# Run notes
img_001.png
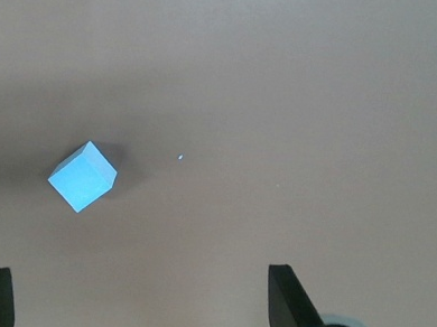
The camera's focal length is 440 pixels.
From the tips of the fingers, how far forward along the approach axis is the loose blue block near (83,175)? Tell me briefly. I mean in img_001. Roughly 393 millimetres.
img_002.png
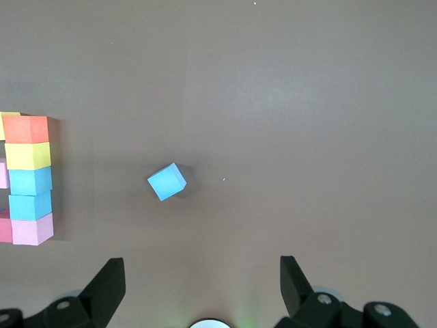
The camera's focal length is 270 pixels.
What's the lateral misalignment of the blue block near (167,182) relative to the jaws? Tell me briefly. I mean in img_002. About 104 millimetres left.
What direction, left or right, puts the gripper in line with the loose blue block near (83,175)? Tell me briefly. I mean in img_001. Hmm, left.
